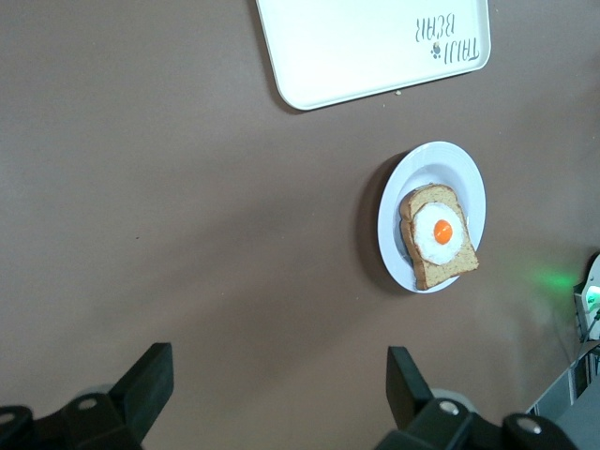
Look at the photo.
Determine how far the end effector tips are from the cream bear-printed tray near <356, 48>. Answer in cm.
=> I'd put it at 42.1 cm.
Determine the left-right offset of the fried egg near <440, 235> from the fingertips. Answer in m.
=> That's 0.203 m right.
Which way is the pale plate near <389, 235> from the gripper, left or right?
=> Right!
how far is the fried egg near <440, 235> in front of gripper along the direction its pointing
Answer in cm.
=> About 35.1 cm.
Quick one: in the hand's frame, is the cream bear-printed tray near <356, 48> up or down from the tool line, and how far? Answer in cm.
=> You'd move 26.4 cm up.
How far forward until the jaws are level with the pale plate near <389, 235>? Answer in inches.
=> Roughly 12.9 in.
